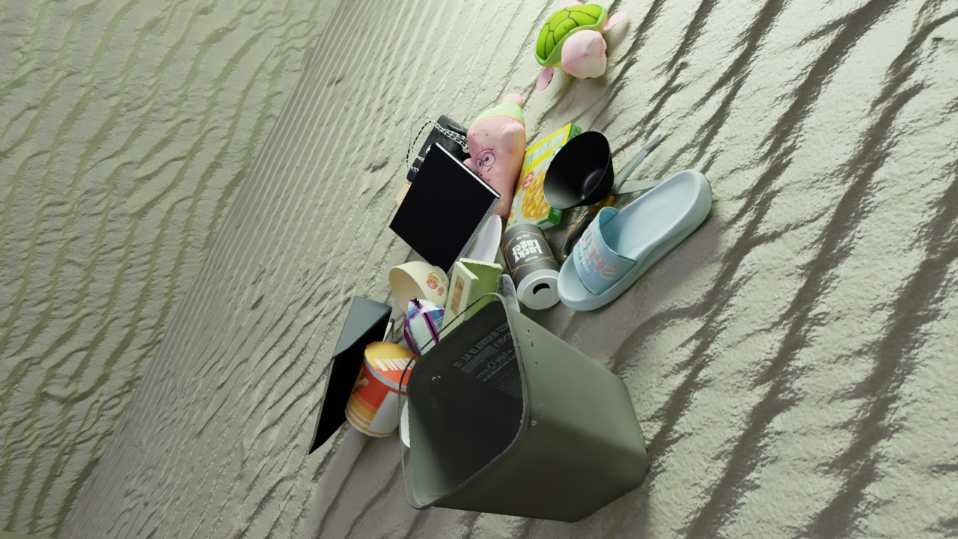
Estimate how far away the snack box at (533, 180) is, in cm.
110.2
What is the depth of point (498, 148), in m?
1.159
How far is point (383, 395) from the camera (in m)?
1.115
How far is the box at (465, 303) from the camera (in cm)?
102.6
